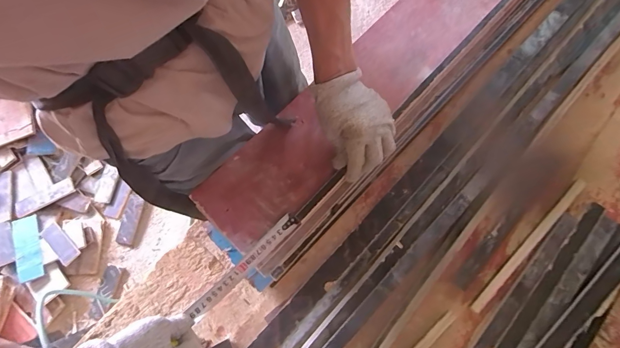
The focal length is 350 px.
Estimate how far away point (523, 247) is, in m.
0.543
